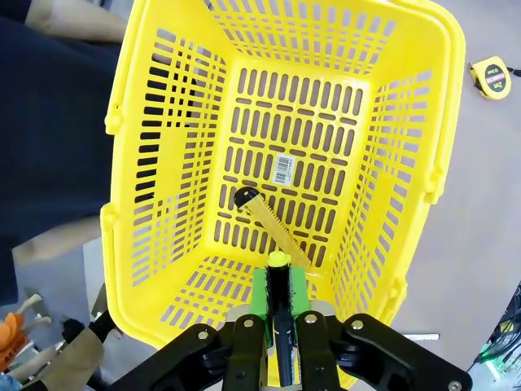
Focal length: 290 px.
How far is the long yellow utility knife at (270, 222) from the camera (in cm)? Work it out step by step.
Actual span ~ 14.5 cm
Endpoints: (238, 189), (310, 263)
Apparent span = sqrt((310 - 238)**2 + (263 - 189)**2) = 103 px
Depth = focal length * actual span / apparent span = 290 * 14.5 / 103 = 40.8 cm
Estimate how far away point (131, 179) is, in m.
0.251
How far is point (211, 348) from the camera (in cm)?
9.7
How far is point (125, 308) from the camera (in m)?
0.276
